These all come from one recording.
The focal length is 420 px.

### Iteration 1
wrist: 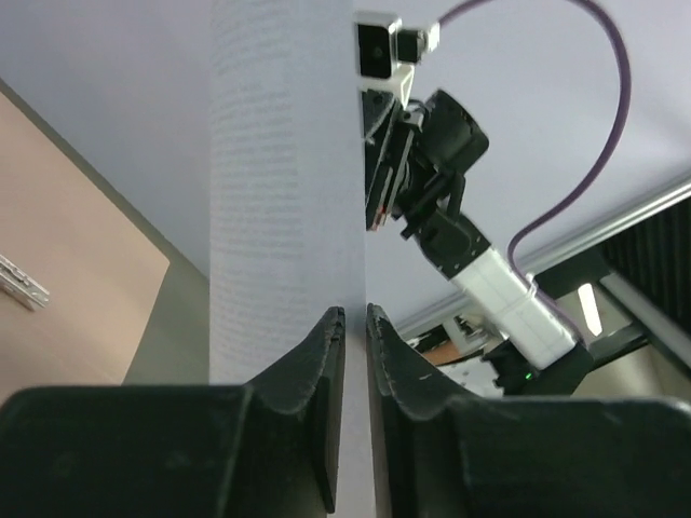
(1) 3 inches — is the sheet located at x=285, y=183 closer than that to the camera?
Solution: No
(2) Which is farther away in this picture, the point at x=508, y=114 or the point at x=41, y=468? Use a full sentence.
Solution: Of the pair the point at x=508, y=114 and the point at x=41, y=468, the one farther out is the point at x=508, y=114.
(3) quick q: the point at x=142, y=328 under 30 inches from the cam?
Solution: Yes

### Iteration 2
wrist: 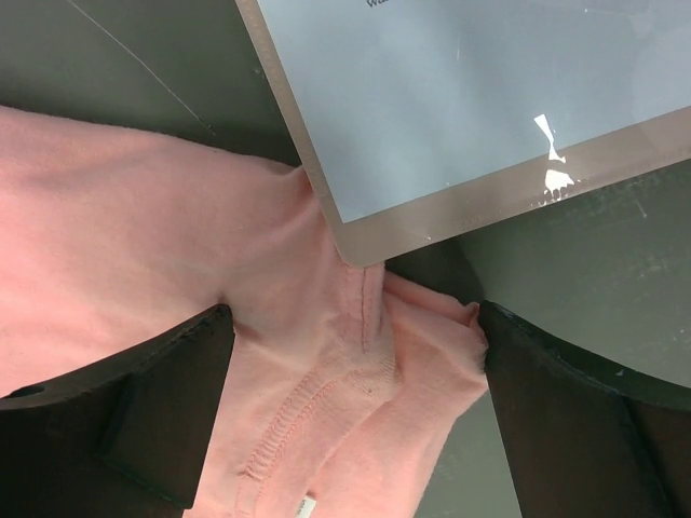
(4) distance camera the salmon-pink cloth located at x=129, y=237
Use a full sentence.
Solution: From the lens, the salmon-pink cloth located at x=129, y=237 is about 5.2 inches away.

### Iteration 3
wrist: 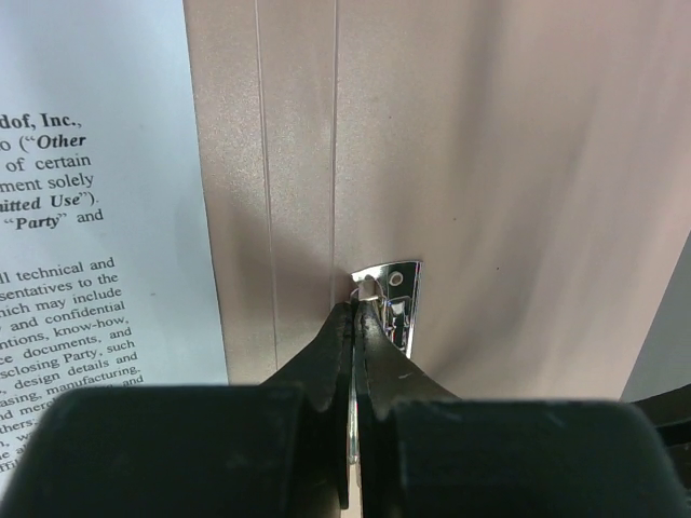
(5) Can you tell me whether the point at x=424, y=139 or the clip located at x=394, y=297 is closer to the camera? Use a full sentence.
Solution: Checking the point at x=424, y=139 against the clip located at x=394, y=297, the one with less depth is the point at x=424, y=139.
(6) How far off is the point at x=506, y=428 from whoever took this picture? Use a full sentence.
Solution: The point at x=506, y=428 is at a depth of 1.3 inches.
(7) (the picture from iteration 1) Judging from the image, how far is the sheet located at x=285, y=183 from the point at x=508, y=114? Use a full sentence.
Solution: The estimated distance from the point at x=508, y=114 to the sheet located at x=285, y=183 is 24.7 inches.
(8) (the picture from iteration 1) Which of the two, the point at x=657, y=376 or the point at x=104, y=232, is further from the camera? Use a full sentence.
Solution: From the camera's viewpoint, the farther of the point at x=657, y=376 and the point at x=104, y=232 is the point at x=657, y=376.
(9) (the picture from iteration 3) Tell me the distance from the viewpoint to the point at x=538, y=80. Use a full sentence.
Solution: The depth of the point at x=538, y=80 is 5.8 inches.
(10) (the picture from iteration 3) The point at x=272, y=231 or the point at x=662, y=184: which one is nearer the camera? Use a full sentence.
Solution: Of the point at x=662, y=184 and the point at x=272, y=231, the one nearer the lens is the point at x=272, y=231.
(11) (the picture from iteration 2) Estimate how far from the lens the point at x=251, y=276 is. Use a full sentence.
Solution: The range from the camera to the point at x=251, y=276 is 5.4 inches.
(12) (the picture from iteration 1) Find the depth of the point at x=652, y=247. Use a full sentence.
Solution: The depth of the point at x=652, y=247 is 130.8 inches.
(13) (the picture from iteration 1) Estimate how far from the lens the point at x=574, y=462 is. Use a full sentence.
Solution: The camera is separated from the point at x=574, y=462 by 1.2 inches.
